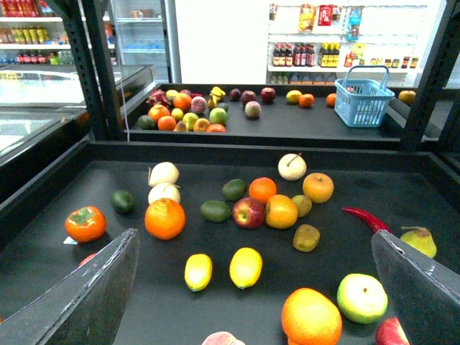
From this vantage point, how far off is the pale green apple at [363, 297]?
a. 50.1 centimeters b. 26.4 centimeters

a.

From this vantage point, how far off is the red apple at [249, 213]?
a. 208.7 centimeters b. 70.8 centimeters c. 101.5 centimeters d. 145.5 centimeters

b.

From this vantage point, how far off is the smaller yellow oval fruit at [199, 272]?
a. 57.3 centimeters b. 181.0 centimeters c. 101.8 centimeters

a.

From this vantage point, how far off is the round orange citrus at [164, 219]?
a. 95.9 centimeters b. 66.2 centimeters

b.

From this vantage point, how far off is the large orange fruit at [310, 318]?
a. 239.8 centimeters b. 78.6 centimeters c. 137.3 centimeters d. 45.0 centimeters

d.

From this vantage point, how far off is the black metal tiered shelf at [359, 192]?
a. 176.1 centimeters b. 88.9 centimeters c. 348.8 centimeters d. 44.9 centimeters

b.

